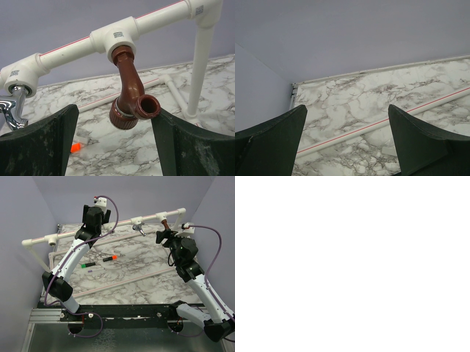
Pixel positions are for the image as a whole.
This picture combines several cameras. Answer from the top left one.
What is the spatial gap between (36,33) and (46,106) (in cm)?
34.5

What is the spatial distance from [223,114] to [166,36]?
33.7cm

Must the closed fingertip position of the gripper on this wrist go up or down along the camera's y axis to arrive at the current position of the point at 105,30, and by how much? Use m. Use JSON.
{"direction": "up", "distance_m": 0.095}

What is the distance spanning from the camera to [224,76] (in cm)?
53.7

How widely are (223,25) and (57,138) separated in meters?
0.638

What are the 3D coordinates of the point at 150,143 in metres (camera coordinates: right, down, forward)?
(0.102, 0.177, 0.465)

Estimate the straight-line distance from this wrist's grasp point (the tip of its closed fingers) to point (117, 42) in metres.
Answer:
0.076

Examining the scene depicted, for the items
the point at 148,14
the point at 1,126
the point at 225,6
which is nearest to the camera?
the point at 148,14

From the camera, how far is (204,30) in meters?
0.208

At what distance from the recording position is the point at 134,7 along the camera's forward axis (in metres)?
0.474

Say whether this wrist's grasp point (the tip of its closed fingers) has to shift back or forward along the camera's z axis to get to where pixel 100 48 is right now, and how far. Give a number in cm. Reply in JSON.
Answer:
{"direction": "forward", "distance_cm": 4.1}

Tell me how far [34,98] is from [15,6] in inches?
18.24

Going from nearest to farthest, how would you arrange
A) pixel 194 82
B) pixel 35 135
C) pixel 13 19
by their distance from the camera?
pixel 35 135 → pixel 194 82 → pixel 13 19

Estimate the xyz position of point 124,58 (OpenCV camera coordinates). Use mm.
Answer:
(7, -35, 163)

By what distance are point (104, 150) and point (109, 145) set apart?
2.5 centimetres

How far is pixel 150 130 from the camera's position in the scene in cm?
49.0

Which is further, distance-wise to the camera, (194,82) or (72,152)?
(72,152)

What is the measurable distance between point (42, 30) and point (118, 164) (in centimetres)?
56.9

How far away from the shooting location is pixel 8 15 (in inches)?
20.69

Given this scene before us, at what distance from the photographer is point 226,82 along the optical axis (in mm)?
519

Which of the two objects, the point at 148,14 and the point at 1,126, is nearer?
the point at 148,14

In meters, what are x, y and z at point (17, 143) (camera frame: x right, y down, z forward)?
(-0.045, 0.024, 0.063)

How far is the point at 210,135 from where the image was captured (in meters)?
0.070

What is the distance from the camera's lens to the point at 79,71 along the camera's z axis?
742 mm

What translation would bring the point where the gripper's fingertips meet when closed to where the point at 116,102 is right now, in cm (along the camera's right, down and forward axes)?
(0.3, -0.4, 1.1)

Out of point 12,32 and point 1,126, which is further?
point 1,126

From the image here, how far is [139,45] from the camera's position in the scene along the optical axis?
1.932 feet
